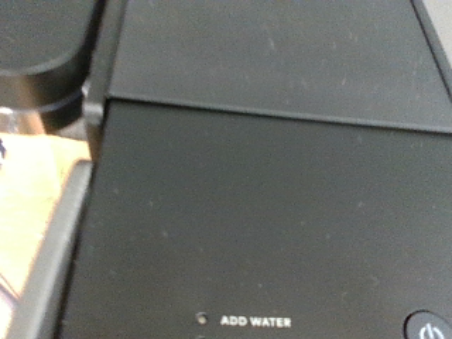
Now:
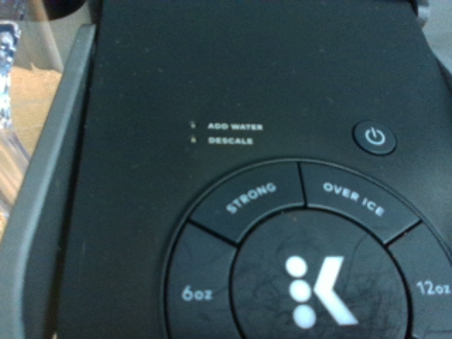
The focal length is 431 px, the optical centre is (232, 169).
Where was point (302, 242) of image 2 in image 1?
out of view
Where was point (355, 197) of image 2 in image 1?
out of view
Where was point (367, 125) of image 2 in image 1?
[423, 318]
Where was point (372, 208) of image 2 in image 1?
out of view
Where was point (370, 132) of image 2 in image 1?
[426, 330]
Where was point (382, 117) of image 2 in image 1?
[439, 307]
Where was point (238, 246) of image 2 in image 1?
out of view
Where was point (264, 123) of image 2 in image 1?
[293, 316]
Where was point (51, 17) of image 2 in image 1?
[48, 131]
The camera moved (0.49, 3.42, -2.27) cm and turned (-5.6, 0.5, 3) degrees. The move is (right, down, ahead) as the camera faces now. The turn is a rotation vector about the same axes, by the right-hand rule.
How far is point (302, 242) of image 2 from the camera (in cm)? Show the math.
In image 1: out of view, so can't triangulate
Estimated depth ≈ 10.0 cm
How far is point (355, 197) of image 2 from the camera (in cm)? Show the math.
In image 1: out of view, so can't triangulate
Estimated depth ≈ 10.9 cm
